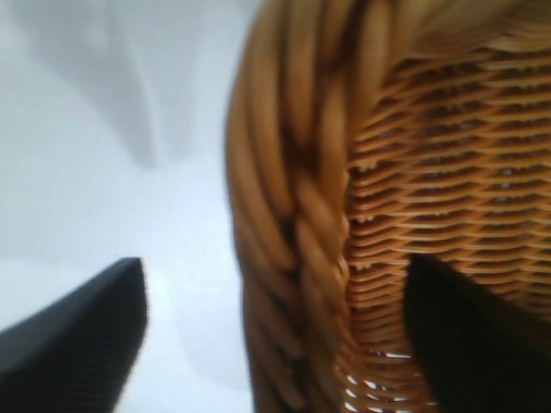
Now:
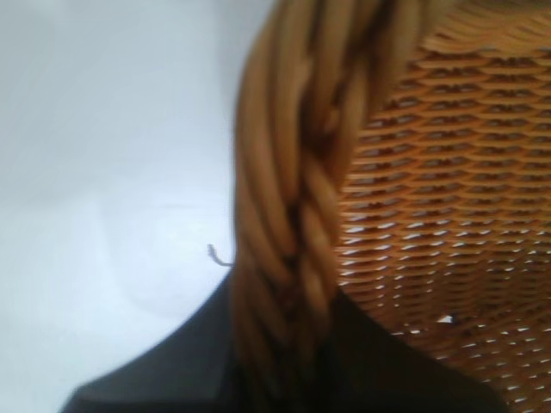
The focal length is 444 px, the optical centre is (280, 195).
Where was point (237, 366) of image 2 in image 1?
on the gripper
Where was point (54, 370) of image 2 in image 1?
out of view
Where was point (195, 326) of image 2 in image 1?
on the gripper
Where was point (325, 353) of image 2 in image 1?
on the gripper
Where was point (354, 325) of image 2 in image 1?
on the gripper
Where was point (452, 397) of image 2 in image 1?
on the gripper
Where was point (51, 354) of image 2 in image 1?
out of view
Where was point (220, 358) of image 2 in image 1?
on the gripper
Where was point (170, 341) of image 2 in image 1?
on the gripper
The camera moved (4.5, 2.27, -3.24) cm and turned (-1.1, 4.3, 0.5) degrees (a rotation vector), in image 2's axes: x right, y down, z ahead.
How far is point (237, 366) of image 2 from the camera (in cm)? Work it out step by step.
Match in image 1: it moves with the camera, so can't triangulate
Estimated depth ≈ 7.0 cm
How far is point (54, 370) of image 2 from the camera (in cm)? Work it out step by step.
Match in image 1: out of view, so can't triangulate
Estimated depth ≈ 25.4 cm
